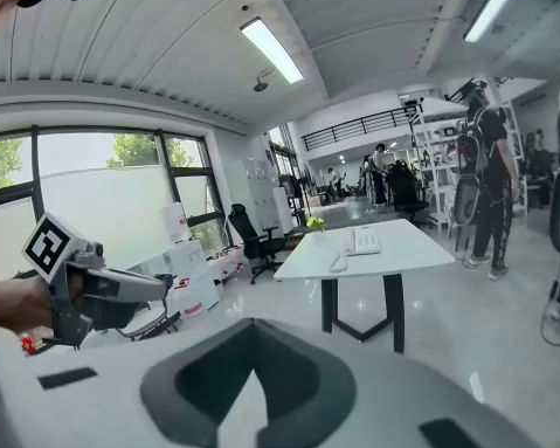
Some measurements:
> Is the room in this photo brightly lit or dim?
The room is brightly lit, with daylight from the windows and ceiling lights.
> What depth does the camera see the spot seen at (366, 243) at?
Around 0.77 m.
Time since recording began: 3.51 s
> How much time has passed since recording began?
3.51 s
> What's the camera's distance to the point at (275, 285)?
It's about 2.22 m away.
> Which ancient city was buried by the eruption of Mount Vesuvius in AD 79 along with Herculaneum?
Pompeii
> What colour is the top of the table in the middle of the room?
The table top is white.
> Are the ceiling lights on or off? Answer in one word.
On
